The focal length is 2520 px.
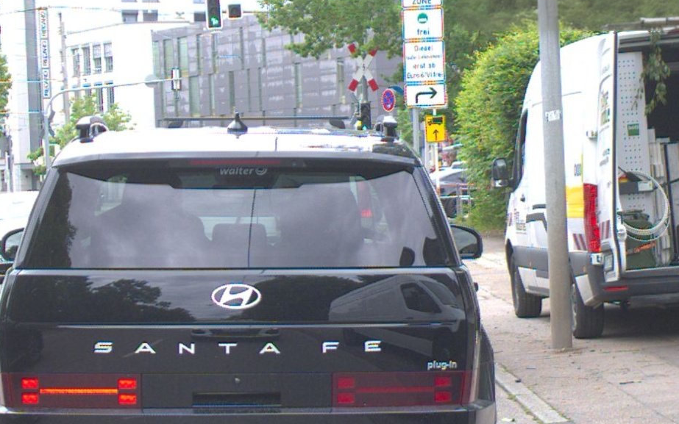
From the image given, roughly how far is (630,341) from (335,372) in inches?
510

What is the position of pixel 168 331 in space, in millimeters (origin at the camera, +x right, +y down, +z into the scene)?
(-568, 391, 8329)

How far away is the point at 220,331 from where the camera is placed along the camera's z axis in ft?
27.5

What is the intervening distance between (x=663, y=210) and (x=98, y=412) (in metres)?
13.1

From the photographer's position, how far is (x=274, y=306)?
825 centimetres

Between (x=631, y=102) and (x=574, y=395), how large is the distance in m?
3.75

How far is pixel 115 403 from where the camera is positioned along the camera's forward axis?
8.38 metres

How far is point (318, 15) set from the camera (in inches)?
2416

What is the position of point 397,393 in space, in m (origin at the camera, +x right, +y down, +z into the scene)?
(0.19, 0.60, 8.37)

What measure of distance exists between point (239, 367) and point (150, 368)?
1.13ft

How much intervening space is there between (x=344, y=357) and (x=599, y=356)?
12.2 m

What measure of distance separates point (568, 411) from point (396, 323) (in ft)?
24.7

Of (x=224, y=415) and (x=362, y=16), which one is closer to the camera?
(x=224, y=415)

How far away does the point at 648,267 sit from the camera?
19927 mm

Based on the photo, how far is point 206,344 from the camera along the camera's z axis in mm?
8272

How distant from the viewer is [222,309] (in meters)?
8.18

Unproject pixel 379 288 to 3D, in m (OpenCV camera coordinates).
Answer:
(0.14, 0.25, 8.36)

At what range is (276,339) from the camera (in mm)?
8105

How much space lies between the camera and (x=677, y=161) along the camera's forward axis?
69.4ft
